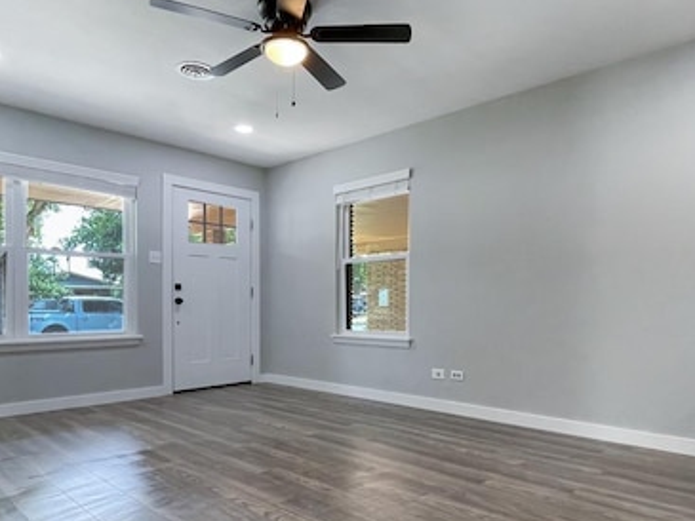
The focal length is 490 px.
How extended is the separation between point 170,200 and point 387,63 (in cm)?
294

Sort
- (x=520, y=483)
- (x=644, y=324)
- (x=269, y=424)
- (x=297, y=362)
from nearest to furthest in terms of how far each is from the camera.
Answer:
(x=520, y=483) → (x=644, y=324) → (x=269, y=424) → (x=297, y=362)

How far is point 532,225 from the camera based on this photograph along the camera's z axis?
157 inches

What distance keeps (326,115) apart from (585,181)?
229 centimetres

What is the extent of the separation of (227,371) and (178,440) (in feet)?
7.92

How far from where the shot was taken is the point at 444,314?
4.47 m

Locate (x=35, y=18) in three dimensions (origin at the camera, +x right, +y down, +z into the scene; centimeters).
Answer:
(-187, -141, 329)

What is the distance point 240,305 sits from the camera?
602cm

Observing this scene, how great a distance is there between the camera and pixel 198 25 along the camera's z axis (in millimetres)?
3298

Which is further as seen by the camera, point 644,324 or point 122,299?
point 122,299

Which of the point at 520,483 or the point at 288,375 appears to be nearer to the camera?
the point at 520,483

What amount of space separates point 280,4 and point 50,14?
5.04 ft

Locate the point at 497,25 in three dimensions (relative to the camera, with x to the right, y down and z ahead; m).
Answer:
(0.93, -1.40, 3.24)

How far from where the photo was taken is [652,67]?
11.5 ft

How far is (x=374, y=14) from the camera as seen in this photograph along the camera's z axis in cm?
314

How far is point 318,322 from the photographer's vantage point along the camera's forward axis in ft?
18.4

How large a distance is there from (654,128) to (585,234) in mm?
802

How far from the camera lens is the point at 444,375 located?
4.39 metres

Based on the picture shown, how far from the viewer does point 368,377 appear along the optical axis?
16.5 feet

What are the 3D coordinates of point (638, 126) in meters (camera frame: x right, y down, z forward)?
(2.03, -0.90, 3.52)

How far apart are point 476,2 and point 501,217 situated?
1698 millimetres

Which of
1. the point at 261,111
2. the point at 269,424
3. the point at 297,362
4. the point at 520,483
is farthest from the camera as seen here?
the point at 297,362

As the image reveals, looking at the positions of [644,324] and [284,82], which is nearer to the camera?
[644,324]
